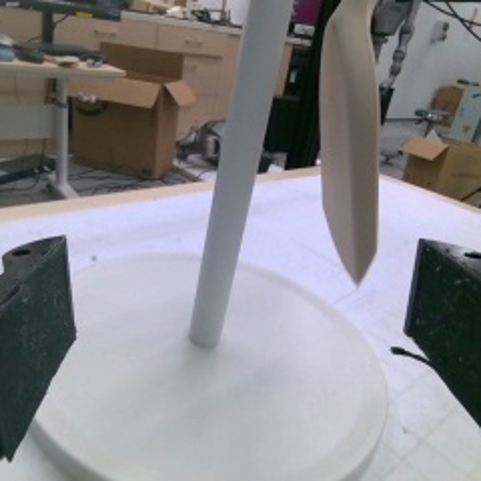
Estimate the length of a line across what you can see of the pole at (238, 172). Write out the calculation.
Physical size ≈ 1.7 cm
Edge pixels: (219, 168), (254, 176)
Size in the image = √((254 − 219)² + (176 − 168)²) = 36 px
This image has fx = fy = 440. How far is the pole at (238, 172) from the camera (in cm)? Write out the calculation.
Distance from the camera = focal length × physical size / size in the image = 440 × 1.7 / 36 = 20.8 cm
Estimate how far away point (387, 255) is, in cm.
42.7
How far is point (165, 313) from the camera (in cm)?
27.7
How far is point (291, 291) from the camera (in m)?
0.321
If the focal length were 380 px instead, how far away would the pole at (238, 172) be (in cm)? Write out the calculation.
Distance from the camera = focal length × physical size / size in the image = 380 × 1.7 / 36 = 17.9 cm
